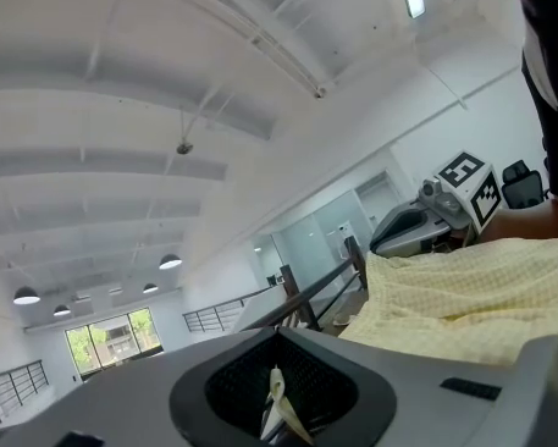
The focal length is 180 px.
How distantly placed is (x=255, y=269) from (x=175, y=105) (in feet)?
12.75

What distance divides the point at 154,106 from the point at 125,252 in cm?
444.2

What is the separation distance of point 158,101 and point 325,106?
2447mm

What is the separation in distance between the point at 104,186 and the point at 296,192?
362.5 centimetres

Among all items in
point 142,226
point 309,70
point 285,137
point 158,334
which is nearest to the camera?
point 309,70

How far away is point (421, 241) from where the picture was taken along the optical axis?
0.19 m

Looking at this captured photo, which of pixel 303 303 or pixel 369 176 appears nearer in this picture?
pixel 303 303

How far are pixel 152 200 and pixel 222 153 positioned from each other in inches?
74.68

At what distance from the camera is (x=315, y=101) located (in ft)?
9.18

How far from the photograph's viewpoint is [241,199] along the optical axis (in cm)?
416.0

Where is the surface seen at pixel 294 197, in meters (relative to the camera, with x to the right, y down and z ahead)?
(0.289, -0.479, 3.342)

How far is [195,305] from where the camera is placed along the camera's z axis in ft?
20.16

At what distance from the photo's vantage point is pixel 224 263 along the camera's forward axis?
5027mm

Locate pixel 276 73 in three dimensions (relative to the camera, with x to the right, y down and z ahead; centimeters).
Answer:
(-2.6, -216.8, 228.5)

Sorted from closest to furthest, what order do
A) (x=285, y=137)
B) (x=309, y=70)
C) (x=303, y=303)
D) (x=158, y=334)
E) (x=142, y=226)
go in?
(x=303, y=303), (x=309, y=70), (x=285, y=137), (x=142, y=226), (x=158, y=334)

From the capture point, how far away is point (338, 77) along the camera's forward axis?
94.43 inches

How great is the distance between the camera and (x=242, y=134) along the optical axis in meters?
3.04

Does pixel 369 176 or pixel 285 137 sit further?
pixel 369 176

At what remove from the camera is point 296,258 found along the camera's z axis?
6.01 m

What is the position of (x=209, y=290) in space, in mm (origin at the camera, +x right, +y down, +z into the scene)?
(-2333, 2224, 5739)

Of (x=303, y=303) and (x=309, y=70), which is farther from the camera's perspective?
(x=309, y=70)

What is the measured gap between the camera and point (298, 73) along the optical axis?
215.0cm

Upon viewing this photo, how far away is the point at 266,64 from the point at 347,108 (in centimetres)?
134.3
